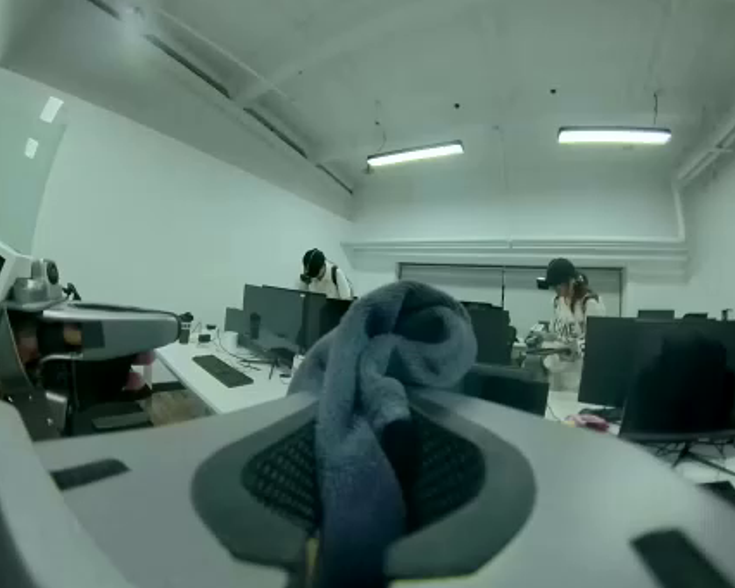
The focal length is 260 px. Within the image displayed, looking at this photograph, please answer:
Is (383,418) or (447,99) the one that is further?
(447,99)

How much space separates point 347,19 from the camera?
4.902 ft

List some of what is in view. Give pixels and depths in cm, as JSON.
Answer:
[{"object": "distant people", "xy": [561, 295], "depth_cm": 142.9}]

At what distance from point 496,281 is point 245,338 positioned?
3483 millimetres

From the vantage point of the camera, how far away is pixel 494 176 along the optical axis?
3.281m

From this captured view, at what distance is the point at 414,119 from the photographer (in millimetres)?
2794

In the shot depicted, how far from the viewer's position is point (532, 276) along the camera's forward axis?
3.433 meters

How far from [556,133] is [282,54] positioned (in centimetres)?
332.3

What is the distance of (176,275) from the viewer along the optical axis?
7.341ft

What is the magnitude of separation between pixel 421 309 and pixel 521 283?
4.087 metres

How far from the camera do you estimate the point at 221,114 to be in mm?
2410

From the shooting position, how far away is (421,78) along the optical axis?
2131mm

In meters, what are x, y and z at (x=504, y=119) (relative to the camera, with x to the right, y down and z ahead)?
(1.668, -2.045, 2.466)

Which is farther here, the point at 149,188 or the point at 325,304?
the point at 149,188

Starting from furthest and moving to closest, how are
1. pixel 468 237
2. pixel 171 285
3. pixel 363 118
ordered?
pixel 468 237 → pixel 363 118 → pixel 171 285

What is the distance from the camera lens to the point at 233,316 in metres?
1.844

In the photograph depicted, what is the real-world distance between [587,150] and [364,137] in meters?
3.092

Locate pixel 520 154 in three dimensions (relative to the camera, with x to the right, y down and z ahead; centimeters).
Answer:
(212.4, -187.0, 293.8)
